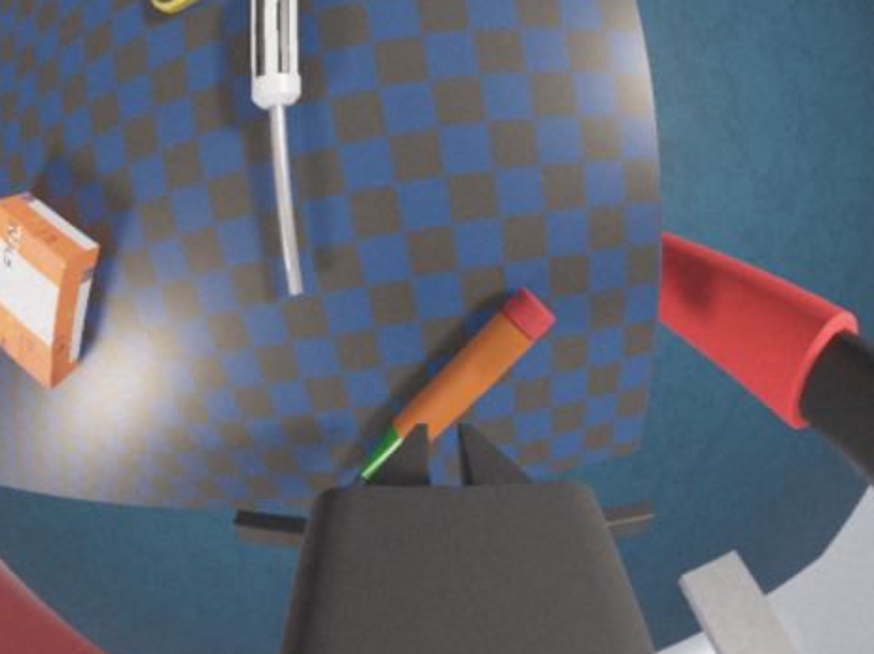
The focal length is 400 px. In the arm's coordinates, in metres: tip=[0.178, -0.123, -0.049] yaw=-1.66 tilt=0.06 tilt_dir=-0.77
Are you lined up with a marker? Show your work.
Marker: pixel (468, 373)
Going straight down, the gripper lands at: (437, 397)
Error right in the picture ≈ 0.011 m
Error up in the picture ≈ 0.012 m
Picture right, in the arm's axes = (cos(yaw), sin(yaw)) = (cos(-1.66), sin(-1.66)) = (-0.089, -0.996)
Picture up, in the arm's axes = (-sin(yaw), cos(yaw)) = (0.996, -0.089)
Move = error right · picture right + error up · picture up = 0.011 · (-0.089, -0.996) + 0.012 · (0.996, -0.089) = (0.011, -0.012) m
New position = tip + move = (0.178, -0.123) + (0.011, -0.012) = (0.189, -0.135) m
Distance to move = √(0.011² + (-0.012)²) = 0.016 m
Lined up (within 0.02 m)? 0.016 < 0.02, so yes
